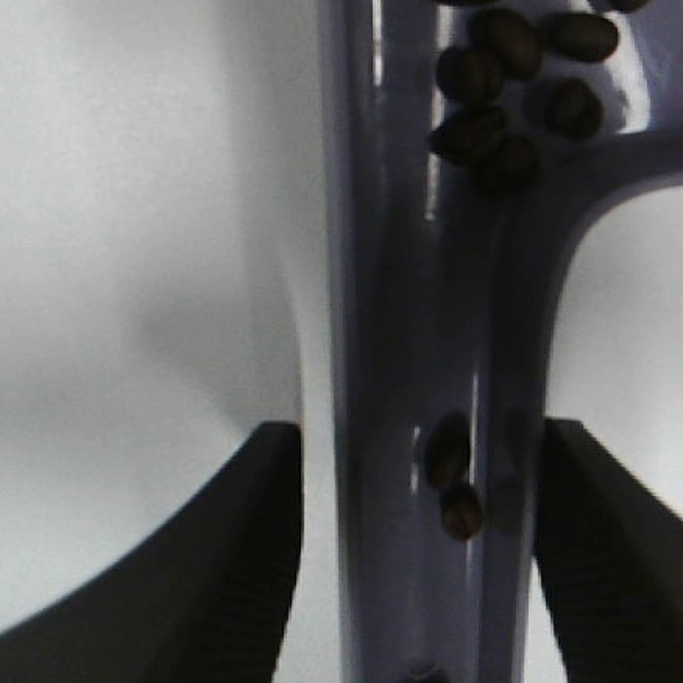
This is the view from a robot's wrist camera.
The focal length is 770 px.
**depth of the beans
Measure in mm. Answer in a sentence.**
I'd say 114 millimetres.

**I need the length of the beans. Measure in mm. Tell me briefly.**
Somewhere around 12 millimetres.

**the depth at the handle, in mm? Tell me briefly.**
127 millimetres, roughly.

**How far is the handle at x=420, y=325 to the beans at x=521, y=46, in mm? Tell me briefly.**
47 millimetres or so.

